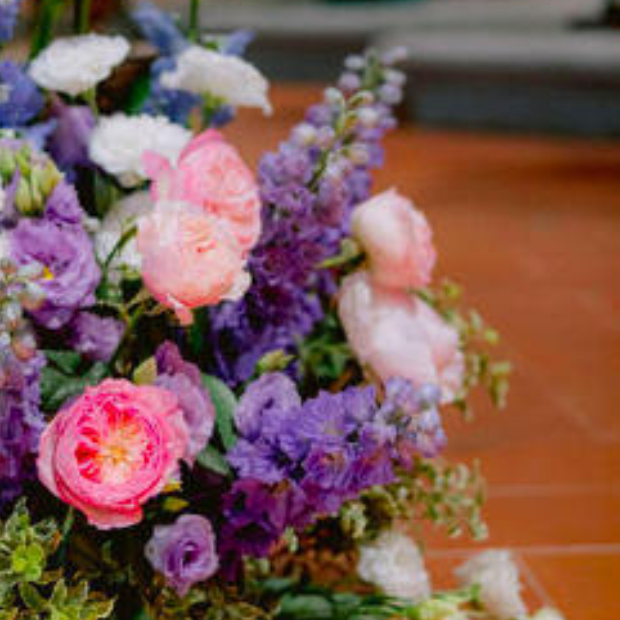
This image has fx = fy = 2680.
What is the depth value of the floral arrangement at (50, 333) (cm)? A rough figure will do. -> Around 145 cm.
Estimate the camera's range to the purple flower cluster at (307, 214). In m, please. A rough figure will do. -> Around 1.47 m.
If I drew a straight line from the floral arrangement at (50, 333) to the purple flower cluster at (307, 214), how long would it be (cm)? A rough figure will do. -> Around 16 cm.
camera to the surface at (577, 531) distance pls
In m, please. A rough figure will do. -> Around 1.82 m.
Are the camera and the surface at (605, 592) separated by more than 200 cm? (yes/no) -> No.
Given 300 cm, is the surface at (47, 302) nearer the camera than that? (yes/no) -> Yes.
